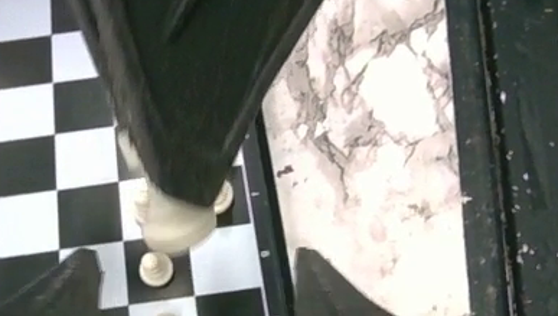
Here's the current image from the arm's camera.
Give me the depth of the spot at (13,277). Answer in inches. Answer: Approximately 11.3 inches.
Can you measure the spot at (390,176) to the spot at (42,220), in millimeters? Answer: 180 millimeters
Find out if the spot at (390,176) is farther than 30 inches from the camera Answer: no
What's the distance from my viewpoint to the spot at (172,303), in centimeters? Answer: Approximately 28.6 centimeters.
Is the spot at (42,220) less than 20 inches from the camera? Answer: yes
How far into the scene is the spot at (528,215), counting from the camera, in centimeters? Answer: I'd estimate 33.2 centimeters.
